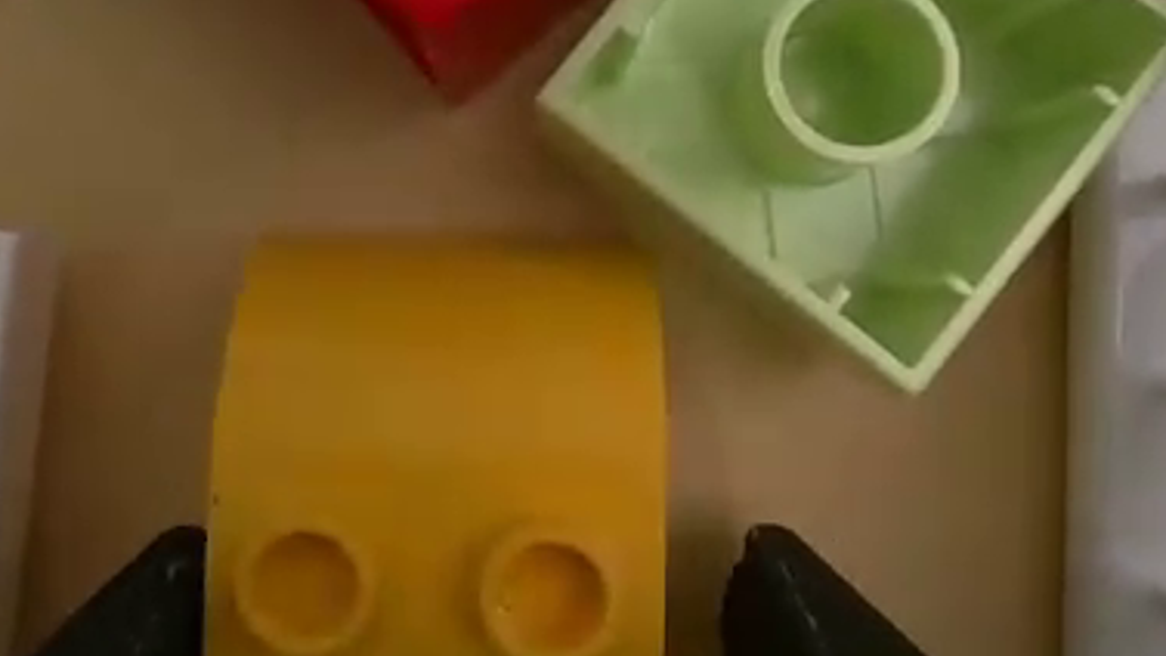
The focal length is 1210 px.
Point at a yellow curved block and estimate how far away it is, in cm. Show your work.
Pixel: (431, 638)
Opposite edges: (212, 561), (663, 573)
Size in the image = sqrt((663 - 212)^2 + (573 - 561)^2) = 451 px
Physical size: about 3.0 cm
Depth = focal length * physical size / size in the image = 1210 * 3.0 / 451 = 8.0 cm
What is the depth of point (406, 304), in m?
0.087
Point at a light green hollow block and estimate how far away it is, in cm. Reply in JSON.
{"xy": [873, 66], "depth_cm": 8.8}
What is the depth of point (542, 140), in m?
0.105
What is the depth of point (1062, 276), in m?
0.102
